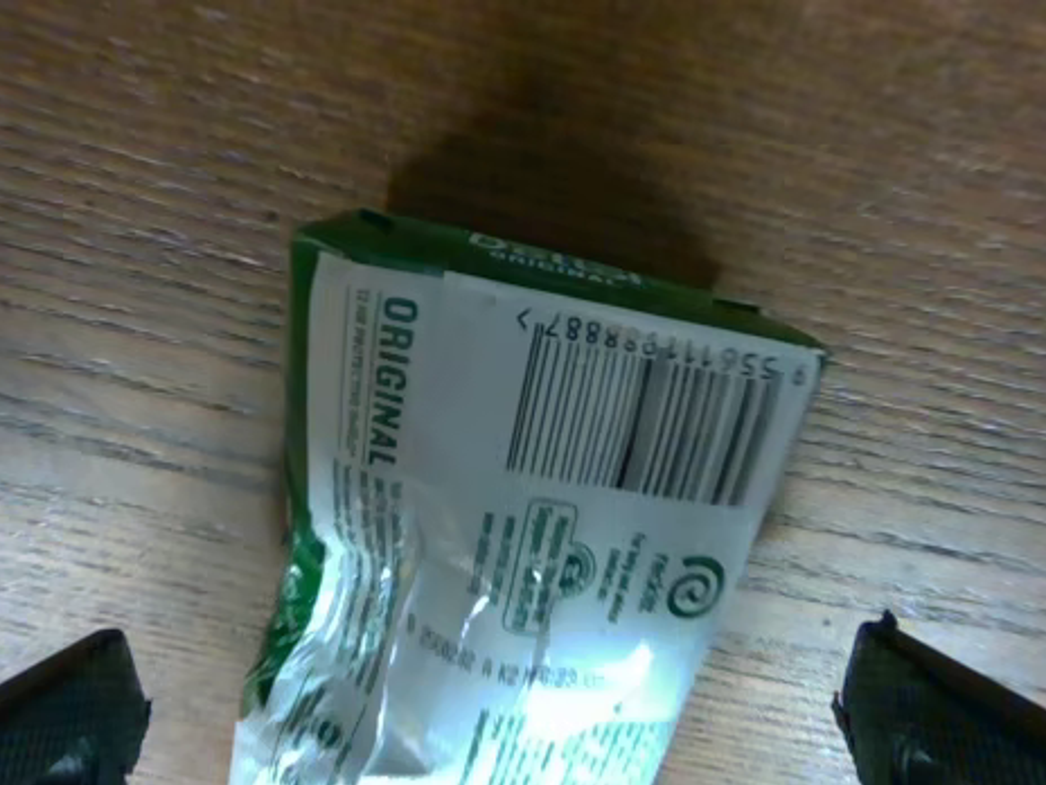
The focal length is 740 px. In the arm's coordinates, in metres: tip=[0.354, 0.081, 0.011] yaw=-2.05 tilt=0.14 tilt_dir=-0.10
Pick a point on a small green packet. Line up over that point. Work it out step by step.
Small green packet: pixel (548, 404)
Going straight down, the gripper lands at: (490, 666)
Error right in the picture ≈ 0.006 m
Error up in the picture ≈ 0.040 m
Picture right, in the arm's axes = (cos(yaw), sin(yaw)) = (cos(-2.05), sin(-2.05)) = (-0.461, -0.887)
Picture up, in the arm's axes = (-sin(yaw), cos(yaw)) = (0.887, -0.461)
Move = error right · picture right + error up · picture up = 0.006 · (-0.461, -0.887) + 0.040 · (0.887, -0.461) = (0.033, -0.024) m
New position = tip + move = (0.354, 0.081) + (0.033, -0.024) = (0.387, 0.057) m
Length of the move = √(0.033² + (-0.024)²) = 0.041 m
Lined up already (within 0.02 m)? 0.041 ≥ 0.02, so no
